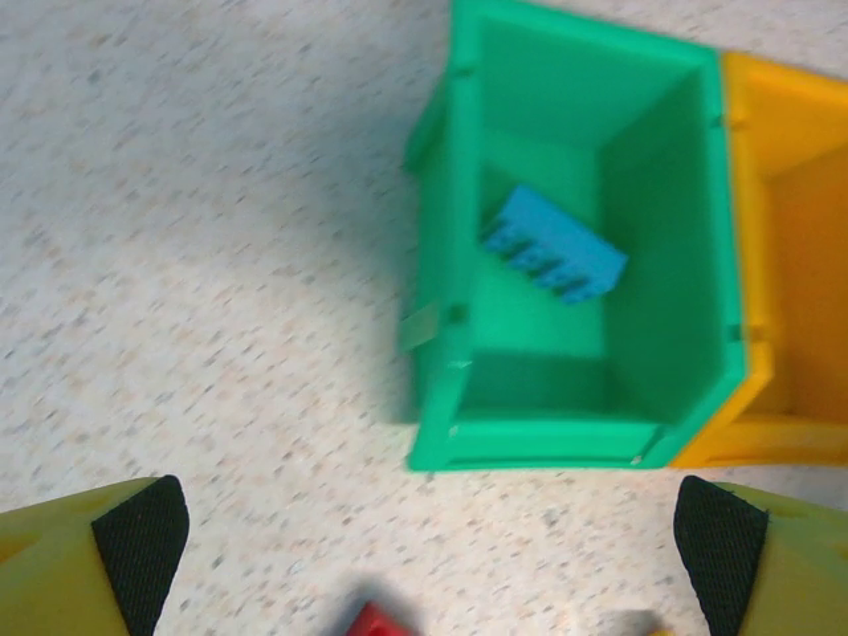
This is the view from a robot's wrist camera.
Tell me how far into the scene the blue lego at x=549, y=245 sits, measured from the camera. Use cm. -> 23.4
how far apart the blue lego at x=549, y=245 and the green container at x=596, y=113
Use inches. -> 2.9
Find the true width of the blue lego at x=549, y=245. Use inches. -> 1.4
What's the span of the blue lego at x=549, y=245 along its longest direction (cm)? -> 6.4
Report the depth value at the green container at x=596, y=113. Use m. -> 0.248
